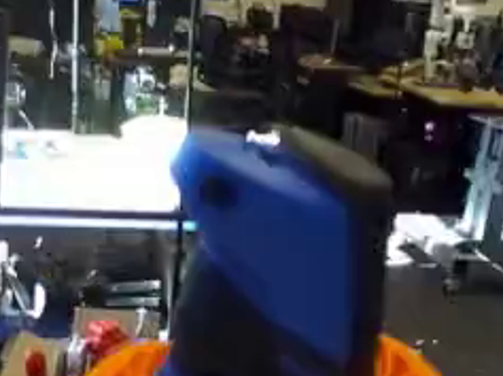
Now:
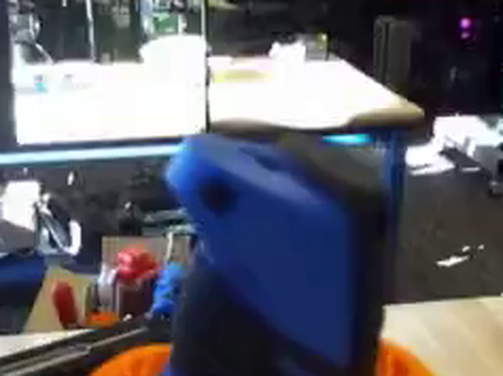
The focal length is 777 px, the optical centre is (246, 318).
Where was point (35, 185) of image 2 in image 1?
[3, 246]
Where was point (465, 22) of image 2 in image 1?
[430, 126]
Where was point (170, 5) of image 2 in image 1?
[154, 87]
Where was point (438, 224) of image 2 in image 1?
[394, 315]
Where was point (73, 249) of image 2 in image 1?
[35, 312]
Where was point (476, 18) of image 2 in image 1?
[440, 124]
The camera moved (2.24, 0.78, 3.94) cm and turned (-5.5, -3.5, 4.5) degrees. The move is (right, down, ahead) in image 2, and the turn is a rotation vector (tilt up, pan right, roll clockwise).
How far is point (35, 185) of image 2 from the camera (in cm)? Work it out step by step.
Same point in image 1: (3, 246)
Lens distortion: small
Without the rotation = (3, 246) rotated by (5.5, 3.5, -4.5) degrees = (44, 189)
Disparity in x = 44 - 35 = 9 px, too small to triangulate
Depth by eye: about 302.5 cm
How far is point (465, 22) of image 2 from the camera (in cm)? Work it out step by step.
Same point in image 1: (430, 126)
Lens distortion: small
Without the rotation = (430, 126) rotated by (5.5, 3.5, -4.5) degrees = (468, 24)
Disparity in x = 468 - 465 = 3 px, too small to triangulate
Depth by eye: about 458.9 cm
